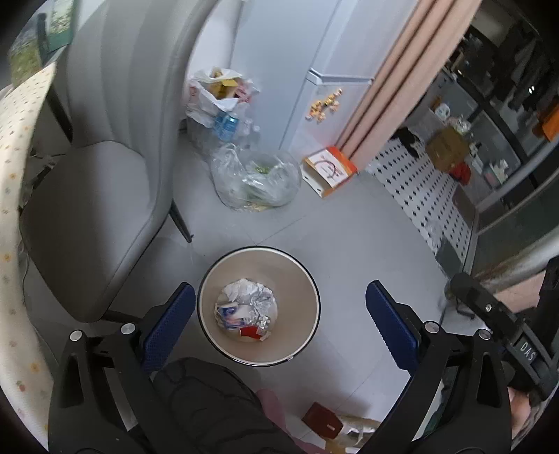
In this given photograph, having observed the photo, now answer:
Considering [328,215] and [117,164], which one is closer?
[117,164]

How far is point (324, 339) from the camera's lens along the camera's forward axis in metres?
0.77

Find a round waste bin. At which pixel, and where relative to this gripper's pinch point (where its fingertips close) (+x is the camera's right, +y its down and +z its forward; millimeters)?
[259, 306], offset (-58, 200, 449)

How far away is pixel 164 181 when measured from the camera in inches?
13.90

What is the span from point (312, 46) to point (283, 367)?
1140mm

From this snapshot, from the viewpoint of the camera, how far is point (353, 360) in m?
0.75

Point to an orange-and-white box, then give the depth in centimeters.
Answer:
(330,171), 105.7 centimeters

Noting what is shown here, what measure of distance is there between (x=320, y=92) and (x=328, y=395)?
1174 mm

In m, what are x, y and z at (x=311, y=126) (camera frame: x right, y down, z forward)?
(0.136, -0.410, 0.841)

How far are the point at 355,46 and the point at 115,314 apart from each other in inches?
43.69

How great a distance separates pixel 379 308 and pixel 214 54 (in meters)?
1.12

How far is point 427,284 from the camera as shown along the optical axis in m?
1.03

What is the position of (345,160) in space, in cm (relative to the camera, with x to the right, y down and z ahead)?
(37.1, -35.5, 114.0)

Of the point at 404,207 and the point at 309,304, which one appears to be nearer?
the point at 309,304

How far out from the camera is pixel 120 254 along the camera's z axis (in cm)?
32.7

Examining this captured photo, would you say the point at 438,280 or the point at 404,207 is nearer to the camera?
the point at 438,280

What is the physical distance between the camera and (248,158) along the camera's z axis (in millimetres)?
805

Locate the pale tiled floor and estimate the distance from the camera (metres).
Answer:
[349,244], 1.012 metres

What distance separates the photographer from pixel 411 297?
96.5 cm

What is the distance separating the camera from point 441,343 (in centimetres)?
5.3

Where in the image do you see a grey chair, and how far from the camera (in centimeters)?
(98, 217), 33.9 centimeters

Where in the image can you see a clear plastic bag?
[254, 177]
